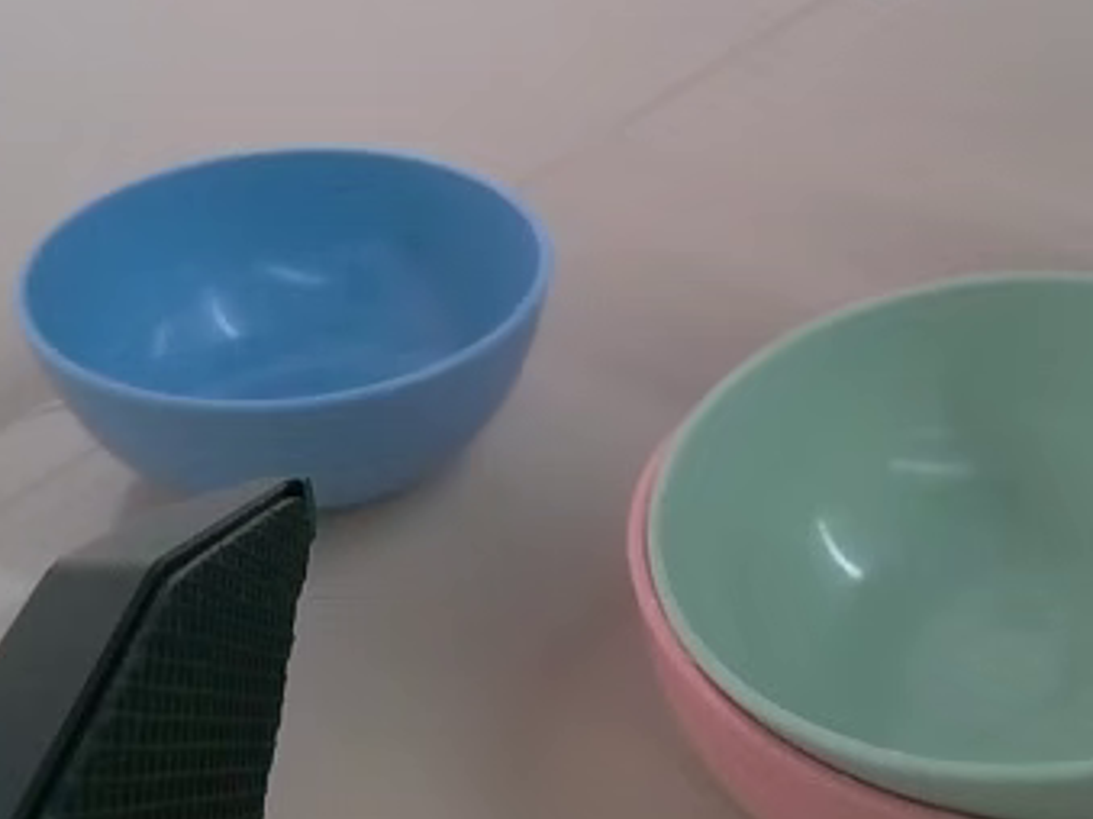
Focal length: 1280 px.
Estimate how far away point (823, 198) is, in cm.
48.8
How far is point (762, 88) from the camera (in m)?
0.576
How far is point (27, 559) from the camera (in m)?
0.319
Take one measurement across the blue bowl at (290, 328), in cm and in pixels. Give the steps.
Physical span ~ 12.7 cm
Opposite edges: (27, 328), (533, 328)
Span in pixels = 533 - 27 = 506 px
